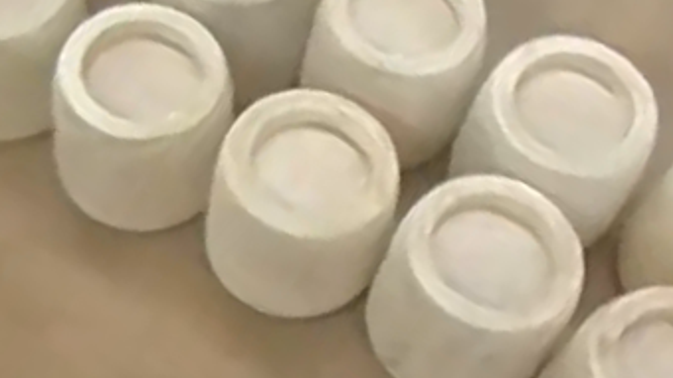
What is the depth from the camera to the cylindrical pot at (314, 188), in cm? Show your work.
Edge pixels: (301, 87), (301, 318)
Real size parallel to the image plane ≈ 17.3 cm
Size in pixels = 318 − 87 = 231 px
Focal length ≈ 1190 px
Depth = focal length × real size ÷ size in pixels = 1190 × 17.3 ÷ 231 = 89.1 cm
